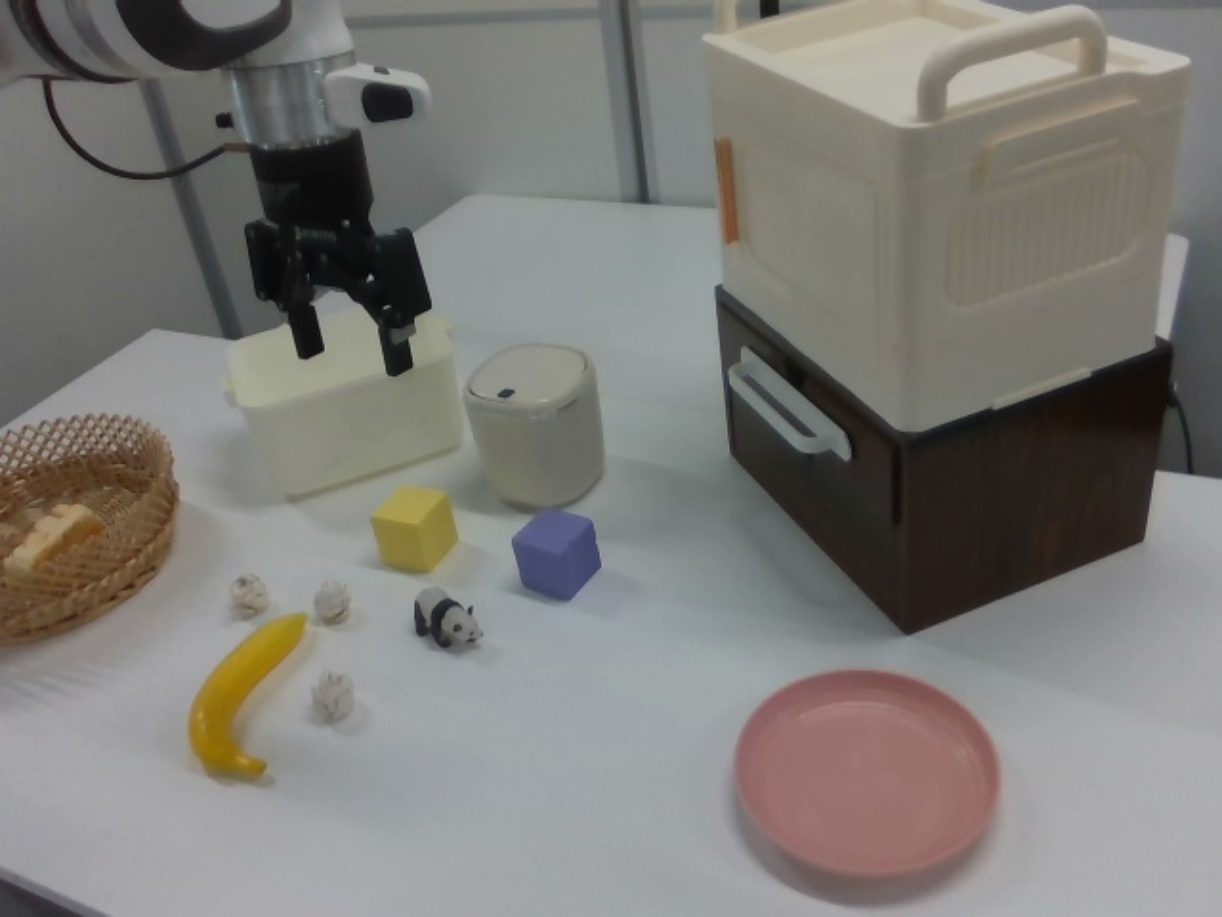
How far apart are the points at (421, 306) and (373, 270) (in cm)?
5.2
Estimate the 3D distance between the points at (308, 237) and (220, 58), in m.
0.158
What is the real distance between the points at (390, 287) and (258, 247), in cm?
12.8
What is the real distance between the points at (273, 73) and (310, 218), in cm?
9.4
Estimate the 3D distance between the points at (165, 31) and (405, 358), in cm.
26.6
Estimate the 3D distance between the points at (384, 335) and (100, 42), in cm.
25.1
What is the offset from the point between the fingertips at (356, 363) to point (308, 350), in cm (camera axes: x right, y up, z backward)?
-4.0, 1.1, -1.7
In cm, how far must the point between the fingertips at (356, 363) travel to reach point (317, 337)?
4.6
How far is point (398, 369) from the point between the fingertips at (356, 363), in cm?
5.1
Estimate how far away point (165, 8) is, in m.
0.631
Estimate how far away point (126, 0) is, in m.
0.625
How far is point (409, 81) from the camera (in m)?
0.754
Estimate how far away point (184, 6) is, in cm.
63.5
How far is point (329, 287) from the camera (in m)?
0.819
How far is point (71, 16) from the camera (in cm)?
64.8
